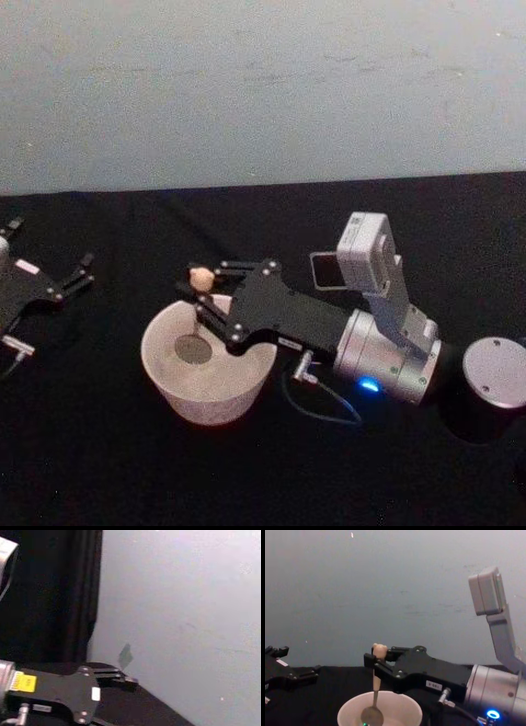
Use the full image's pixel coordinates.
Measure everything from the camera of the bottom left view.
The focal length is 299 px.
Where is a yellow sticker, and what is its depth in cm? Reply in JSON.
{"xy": [24, 682], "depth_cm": 31.9}
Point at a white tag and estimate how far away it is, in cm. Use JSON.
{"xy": [95, 693], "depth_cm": 33.1}
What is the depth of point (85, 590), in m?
0.926
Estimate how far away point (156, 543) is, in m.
0.683
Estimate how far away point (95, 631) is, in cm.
97.6
